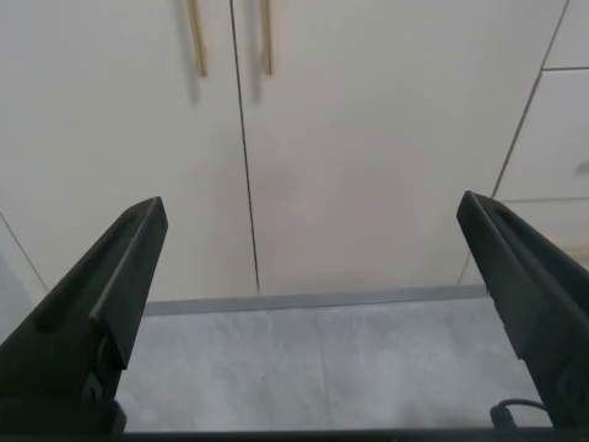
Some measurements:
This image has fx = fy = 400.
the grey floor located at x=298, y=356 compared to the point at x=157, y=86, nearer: the point at x=157, y=86
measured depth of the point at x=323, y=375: 29.6 in
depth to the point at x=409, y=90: 20.8 in
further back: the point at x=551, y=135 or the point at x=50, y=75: the point at x=551, y=135
